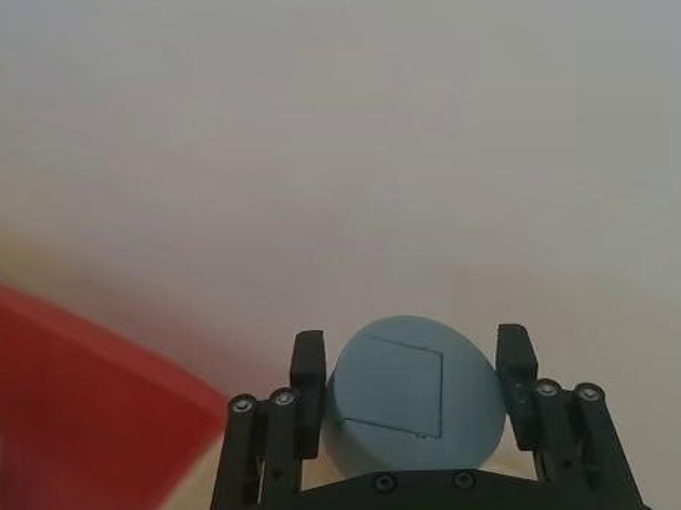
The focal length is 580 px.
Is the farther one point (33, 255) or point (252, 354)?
point (33, 255)

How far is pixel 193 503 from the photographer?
25.5 centimetres

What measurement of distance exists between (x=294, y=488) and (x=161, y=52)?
211mm

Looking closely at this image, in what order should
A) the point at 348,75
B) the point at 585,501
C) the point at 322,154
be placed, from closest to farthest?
the point at 585,501 → the point at 348,75 → the point at 322,154

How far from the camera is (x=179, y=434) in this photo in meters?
0.302

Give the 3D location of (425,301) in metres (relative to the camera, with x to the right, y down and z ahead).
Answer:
(0.039, 0.021, 0.266)

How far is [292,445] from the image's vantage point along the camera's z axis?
0.440ft

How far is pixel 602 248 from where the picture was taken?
8.24 inches

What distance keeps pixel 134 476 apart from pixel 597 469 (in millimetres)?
266

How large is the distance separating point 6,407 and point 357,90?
0.898 ft

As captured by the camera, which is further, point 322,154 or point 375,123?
point 322,154

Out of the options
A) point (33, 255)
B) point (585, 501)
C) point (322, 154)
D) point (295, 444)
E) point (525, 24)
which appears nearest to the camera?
point (585, 501)

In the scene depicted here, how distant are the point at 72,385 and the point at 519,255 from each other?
24.6 cm

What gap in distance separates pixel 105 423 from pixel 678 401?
0.939 ft

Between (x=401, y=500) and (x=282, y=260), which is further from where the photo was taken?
(x=282, y=260)

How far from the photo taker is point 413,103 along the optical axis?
217 millimetres

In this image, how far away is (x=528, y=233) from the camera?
0.222 m

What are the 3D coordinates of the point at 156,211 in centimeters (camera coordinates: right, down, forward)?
(-9.8, -2.4, 32.0)

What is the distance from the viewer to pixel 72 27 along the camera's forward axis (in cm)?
28.1

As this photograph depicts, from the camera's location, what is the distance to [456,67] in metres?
0.201

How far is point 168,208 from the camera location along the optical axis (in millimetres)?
315

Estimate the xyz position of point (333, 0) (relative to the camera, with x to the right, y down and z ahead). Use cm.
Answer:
(-0.2, -9.4, 21.2)
